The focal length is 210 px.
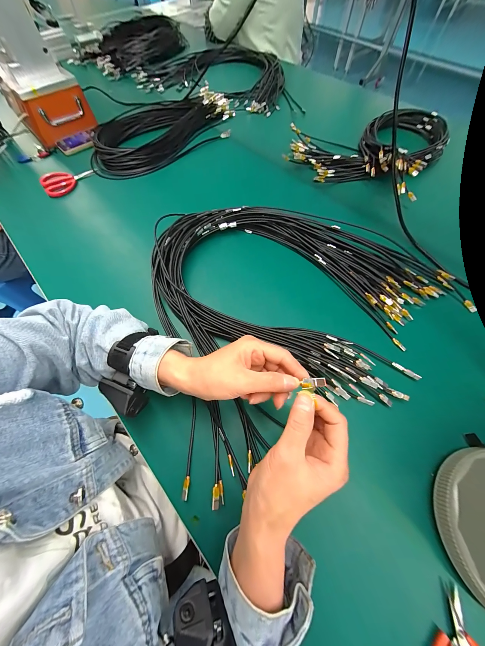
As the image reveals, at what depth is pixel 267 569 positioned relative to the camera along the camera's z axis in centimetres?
16.7

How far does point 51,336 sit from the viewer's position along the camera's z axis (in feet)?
0.820

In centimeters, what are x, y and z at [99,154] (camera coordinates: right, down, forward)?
(-38.7, -45.4, 57.2)

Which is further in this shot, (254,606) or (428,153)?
(428,153)

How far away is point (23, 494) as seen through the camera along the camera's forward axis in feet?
0.545

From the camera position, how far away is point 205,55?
35.69 inches

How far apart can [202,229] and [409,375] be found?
44.5 cm

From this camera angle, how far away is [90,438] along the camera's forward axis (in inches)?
9.26

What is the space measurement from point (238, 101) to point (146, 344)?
37.66 inches

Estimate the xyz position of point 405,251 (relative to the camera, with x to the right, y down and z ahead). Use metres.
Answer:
(0.314, -0.138, 0.409)

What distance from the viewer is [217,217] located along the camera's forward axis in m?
0.443

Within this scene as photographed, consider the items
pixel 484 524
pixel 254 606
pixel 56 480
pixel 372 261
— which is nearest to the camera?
pixel 254 606

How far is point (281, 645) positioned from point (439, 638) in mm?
184

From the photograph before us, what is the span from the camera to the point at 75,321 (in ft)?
0.898

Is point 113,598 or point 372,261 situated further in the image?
point 372,261

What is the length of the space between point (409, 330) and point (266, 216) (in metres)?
0.342

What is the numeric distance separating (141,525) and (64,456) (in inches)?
4.54

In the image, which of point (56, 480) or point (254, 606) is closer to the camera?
point (254, 606)

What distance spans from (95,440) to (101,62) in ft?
4.811

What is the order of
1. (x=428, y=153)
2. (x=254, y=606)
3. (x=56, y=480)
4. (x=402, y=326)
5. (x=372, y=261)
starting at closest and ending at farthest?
(x=254, y=606) → (x=56, y=480) → (x=402, y=326) → (x=372, y=261) → (x=428, y=153)

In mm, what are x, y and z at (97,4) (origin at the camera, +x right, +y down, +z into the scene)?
(-938, -2069, 1378)

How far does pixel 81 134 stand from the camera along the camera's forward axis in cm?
64.5

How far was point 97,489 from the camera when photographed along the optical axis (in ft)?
0.724
